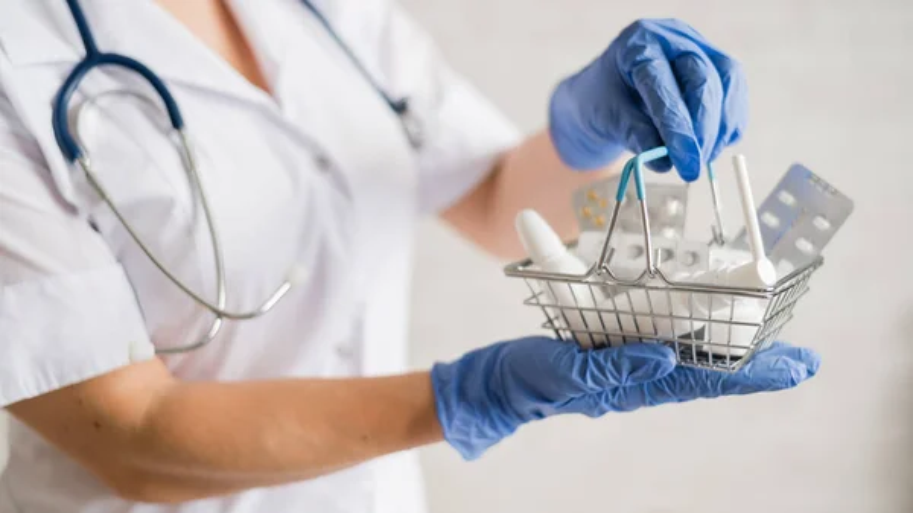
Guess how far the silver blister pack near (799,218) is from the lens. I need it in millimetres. 684 mm or so.
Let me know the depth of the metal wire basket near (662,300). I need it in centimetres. Roughly 63.4 cm.
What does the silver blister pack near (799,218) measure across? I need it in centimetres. It's about 4.2 cm across.
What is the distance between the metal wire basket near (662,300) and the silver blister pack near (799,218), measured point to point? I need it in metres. It comes to 0.106 m.
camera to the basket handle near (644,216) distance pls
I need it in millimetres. Close to 611 mm.
